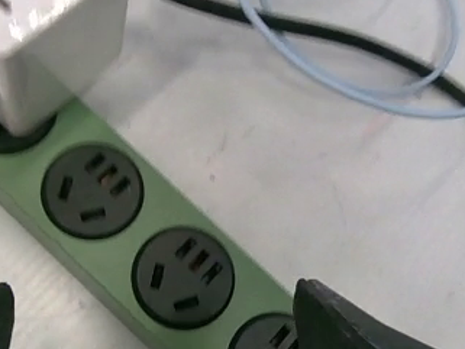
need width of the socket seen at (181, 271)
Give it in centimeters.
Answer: approximately 3.6 cm
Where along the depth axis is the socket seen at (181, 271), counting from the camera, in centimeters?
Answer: approximately 19.7 cm
